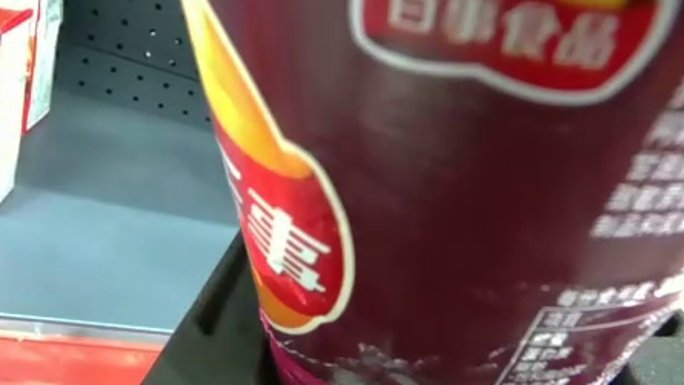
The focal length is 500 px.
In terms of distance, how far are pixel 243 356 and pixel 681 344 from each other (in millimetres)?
72

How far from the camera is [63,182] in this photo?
39.2 cm

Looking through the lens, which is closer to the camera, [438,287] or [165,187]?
[438,287]

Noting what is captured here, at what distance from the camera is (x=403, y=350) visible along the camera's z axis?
2.41 inches

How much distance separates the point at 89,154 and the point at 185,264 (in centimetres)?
13.9

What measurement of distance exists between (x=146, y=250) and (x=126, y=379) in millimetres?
90

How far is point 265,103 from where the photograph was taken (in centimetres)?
4.8

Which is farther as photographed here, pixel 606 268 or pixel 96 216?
pixel 96 216

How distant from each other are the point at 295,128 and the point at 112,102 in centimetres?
51.3

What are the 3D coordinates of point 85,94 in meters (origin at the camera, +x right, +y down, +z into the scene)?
(-0.242, -0.092, 0.498)

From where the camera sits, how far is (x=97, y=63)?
1.600 ft

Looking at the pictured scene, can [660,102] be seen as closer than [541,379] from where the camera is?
Yes

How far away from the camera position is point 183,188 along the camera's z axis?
43.9 centimetres

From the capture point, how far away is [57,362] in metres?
0.30

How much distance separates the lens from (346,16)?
0.04 meters

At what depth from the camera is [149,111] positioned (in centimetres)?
51.8

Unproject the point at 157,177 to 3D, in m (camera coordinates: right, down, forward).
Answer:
(-0.155, -0.012, 0.439)

